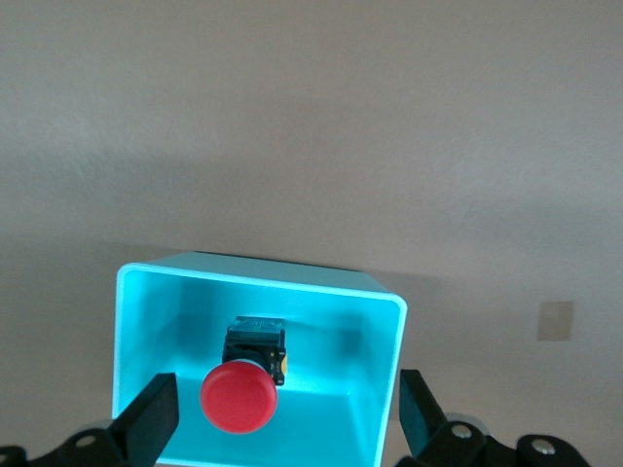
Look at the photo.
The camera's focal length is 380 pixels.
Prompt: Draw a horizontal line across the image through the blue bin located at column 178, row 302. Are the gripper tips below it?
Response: Yes.

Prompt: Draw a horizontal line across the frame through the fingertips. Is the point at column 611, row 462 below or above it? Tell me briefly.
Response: The point at column 611, row 462 appears below the fingertips in the frame.

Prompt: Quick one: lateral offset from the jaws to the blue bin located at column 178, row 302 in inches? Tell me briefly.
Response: Estimate: 3.3 inches to the left.

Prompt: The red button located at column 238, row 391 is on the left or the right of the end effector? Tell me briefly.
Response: That's left.

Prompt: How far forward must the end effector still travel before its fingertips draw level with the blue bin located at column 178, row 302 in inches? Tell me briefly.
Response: 3.8 inches forward.

